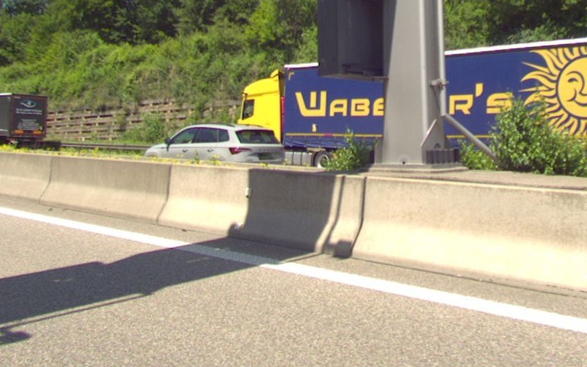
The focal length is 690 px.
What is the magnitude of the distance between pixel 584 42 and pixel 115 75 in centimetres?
4393

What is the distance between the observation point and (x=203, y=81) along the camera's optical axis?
4702 centimetres

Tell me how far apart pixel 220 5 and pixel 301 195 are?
6977 centimetres

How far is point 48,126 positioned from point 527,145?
44.9 m

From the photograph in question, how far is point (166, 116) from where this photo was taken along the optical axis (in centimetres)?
4971

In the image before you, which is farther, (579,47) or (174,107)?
(174,107)

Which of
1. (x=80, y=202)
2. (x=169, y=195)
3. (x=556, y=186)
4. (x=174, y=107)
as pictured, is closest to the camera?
(x=556, y=186)

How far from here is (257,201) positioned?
8411 mm

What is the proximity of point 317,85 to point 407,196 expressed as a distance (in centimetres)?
1881

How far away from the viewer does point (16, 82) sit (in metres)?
69.1

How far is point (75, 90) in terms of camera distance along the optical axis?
5933 cm

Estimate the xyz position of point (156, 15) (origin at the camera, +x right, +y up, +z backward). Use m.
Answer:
(-15.38, 18.43, -77.20)

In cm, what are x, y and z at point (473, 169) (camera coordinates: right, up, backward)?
(206, 15, -785)

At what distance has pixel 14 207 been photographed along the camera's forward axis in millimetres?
12057

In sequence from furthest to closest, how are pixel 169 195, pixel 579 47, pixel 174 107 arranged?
pixel 174 107 > pixel 579 47 > pixel 169 195

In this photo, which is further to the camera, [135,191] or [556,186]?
[135,191]

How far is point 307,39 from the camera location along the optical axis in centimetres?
4037

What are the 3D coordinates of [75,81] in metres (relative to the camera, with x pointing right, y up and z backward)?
(-18.56, 8.53, -59.60)

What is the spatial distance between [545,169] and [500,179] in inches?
50.6

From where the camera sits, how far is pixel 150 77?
171 feet

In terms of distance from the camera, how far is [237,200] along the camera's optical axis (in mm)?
8738

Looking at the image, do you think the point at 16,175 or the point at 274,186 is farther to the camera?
the point at 16,175

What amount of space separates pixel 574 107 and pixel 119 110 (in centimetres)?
4229
